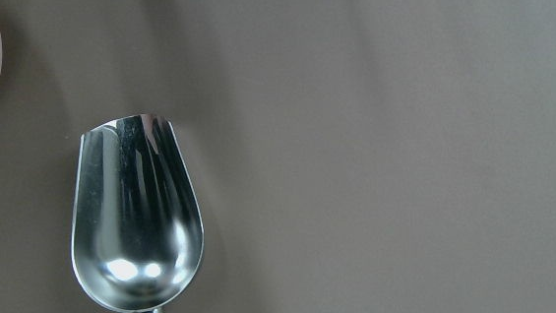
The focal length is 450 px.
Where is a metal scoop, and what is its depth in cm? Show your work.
Pixel: (136, 219)
Endpoints: (72, 260), (200, 260)
Apparent size = 200 - 72 = 128 px
Actual size ~ 9.4 cm
Distance from the camera = focal length * actual size / apparent size = 450 * 9.4 / 128 = 33.0 cm
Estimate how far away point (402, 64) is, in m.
0.362
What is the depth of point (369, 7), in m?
0.361
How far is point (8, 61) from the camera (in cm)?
36.6
